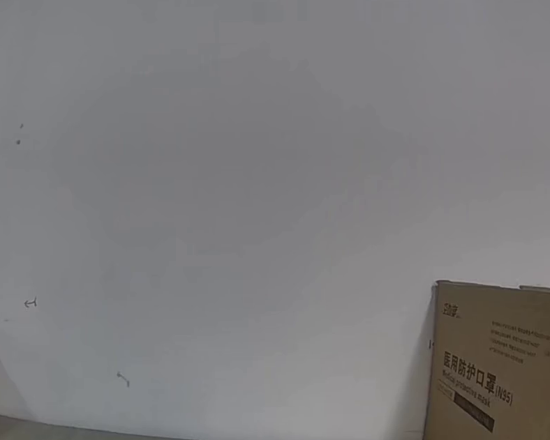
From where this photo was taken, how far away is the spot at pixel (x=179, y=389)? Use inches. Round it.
42 in from the camera.
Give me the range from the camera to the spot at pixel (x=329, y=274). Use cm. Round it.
Its depth is about 111 cm.
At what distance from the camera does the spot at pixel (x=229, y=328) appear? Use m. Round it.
Around 1.09 m.
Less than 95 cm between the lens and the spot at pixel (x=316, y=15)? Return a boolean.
false
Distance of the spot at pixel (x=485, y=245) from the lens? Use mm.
Roughly 1110 mm from the viewpoint.
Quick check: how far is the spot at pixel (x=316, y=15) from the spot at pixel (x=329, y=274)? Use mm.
Around 837 mm.
